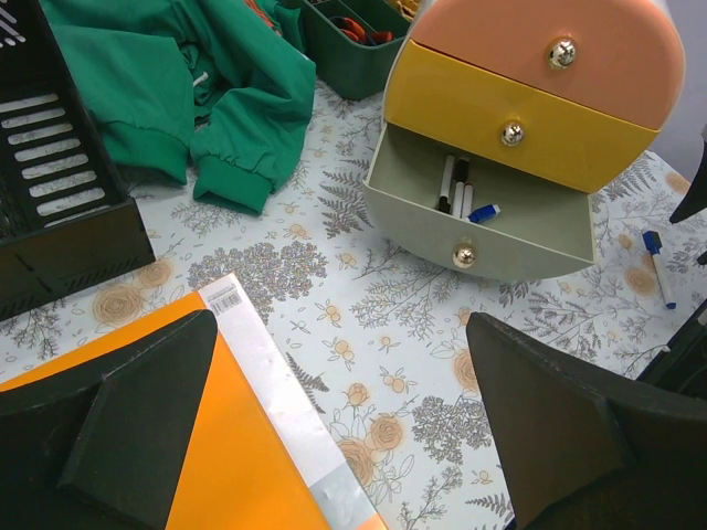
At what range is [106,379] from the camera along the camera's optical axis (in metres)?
0.09

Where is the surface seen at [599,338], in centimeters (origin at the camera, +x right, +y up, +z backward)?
(26.9, -7.3, -45.5)

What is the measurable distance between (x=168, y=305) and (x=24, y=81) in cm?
30.2

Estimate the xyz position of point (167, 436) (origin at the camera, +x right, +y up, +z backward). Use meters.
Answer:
(-0.046, -0.044, -0.112)

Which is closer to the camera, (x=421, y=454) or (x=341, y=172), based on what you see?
(x=421, y=454)

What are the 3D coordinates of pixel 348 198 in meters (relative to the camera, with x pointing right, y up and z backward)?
(0.004, 0.078, -0.478)

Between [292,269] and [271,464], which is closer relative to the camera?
[271,464]

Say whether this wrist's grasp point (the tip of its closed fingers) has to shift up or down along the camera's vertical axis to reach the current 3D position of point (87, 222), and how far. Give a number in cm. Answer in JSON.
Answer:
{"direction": "up", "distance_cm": 5.2}

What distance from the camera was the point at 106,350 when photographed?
34.7 centimetres

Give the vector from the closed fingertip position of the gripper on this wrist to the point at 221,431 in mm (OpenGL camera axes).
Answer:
(-92, -105, -177)

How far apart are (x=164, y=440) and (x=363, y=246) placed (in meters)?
0.35

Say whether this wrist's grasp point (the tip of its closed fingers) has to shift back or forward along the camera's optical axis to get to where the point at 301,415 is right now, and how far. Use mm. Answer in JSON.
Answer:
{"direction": "forward", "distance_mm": 193}

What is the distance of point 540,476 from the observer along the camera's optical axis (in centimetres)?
9.5

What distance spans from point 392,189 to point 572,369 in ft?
1.20

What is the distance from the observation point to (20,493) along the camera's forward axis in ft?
0.21

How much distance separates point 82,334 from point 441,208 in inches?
13.90

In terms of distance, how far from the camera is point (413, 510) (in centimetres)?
33.9

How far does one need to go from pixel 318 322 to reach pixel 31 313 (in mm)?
239

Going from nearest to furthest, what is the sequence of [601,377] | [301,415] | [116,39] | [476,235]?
[601,377]
[301,415]
[476,235]
[116,39]

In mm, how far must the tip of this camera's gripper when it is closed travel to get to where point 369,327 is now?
262

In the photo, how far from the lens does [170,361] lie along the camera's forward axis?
0.11 meters

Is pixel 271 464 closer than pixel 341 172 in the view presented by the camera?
Yes

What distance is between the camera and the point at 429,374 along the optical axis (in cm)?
39.7

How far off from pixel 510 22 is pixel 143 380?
343 millimetres

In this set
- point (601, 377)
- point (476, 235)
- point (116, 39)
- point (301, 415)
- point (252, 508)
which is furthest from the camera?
point (116, 39)

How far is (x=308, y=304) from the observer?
1.335ft

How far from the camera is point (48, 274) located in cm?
33.2
